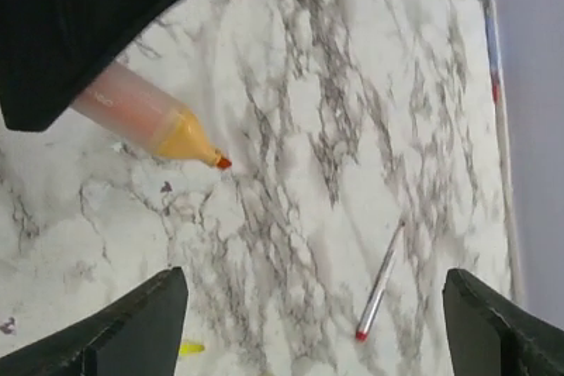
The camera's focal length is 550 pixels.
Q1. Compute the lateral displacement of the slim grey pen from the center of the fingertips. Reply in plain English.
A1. To line the gripper up with the slim grey pen, it needs to move 1.5 inches to the right.

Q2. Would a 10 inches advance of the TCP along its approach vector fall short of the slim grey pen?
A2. No.

